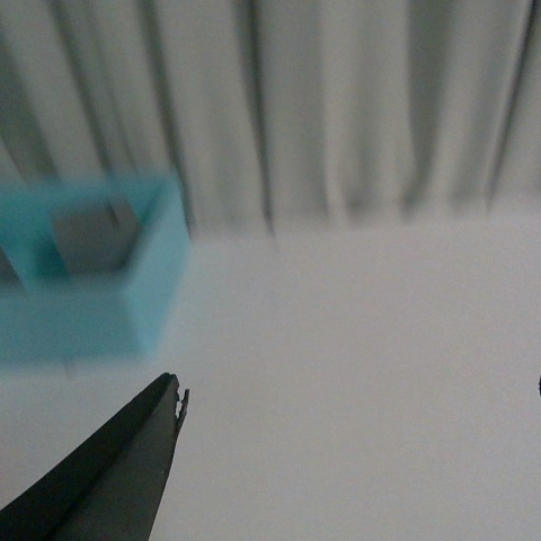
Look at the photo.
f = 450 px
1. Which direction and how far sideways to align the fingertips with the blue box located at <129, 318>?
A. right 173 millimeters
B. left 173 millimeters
B. left 173 millimeters
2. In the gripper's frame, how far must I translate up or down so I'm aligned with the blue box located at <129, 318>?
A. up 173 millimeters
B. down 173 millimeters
B. down 173 millimeters
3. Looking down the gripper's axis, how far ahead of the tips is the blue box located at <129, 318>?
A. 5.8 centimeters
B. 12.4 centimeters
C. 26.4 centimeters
C. 26.4 centimeters
